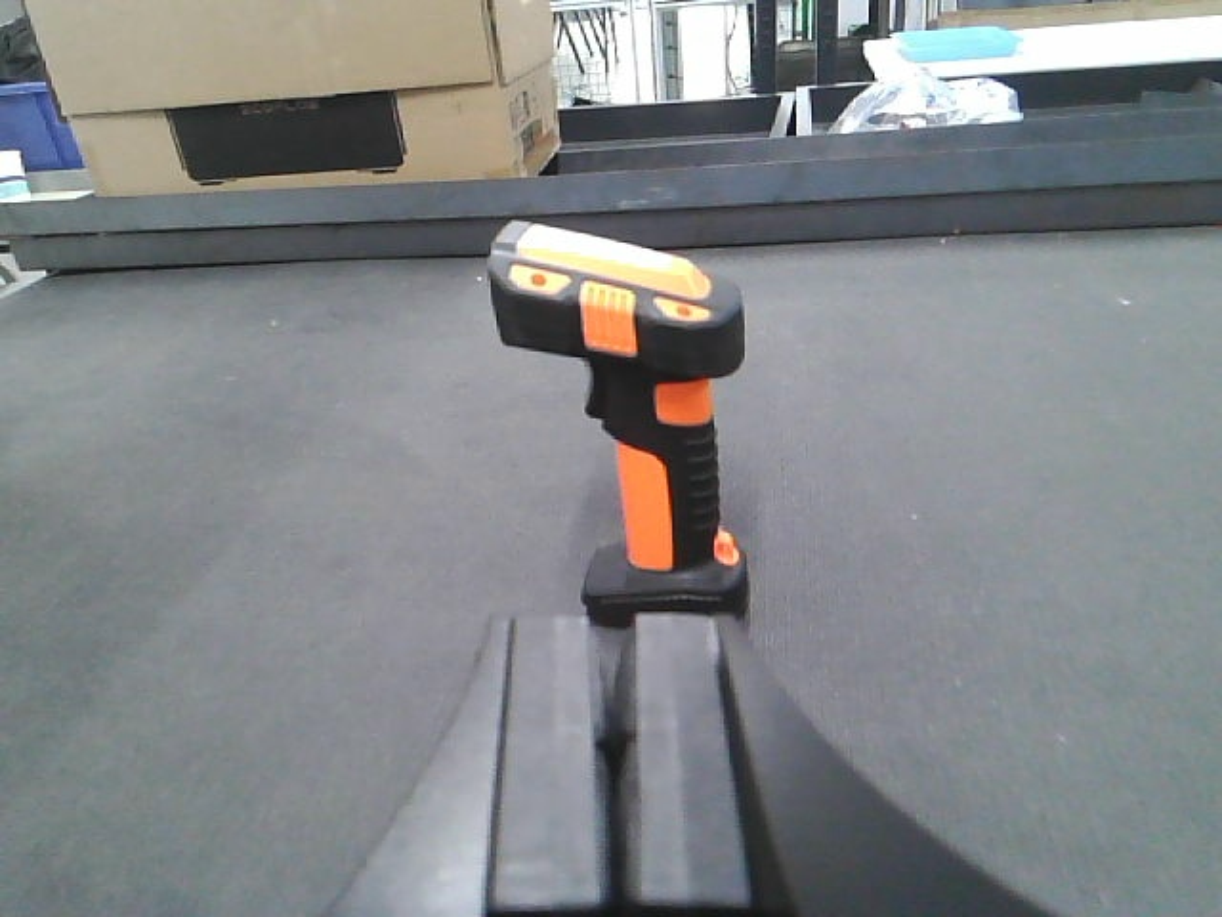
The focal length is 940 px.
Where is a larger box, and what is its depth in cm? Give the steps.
Pixel: (184, 96)
Edges: (58, 97), (554, 97)
Size in the image = 554 - 58 = 496 px
True size ≈ 53.1 cm
Distance from the camera = focal length × true size / size in the image = 940 × 53.1 / 496 = 100.6 cm
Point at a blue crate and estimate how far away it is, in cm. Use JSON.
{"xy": [31, 128], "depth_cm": 171.2}
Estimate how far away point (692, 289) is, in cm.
37.4
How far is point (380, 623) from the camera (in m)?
0.473
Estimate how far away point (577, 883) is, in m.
0.074
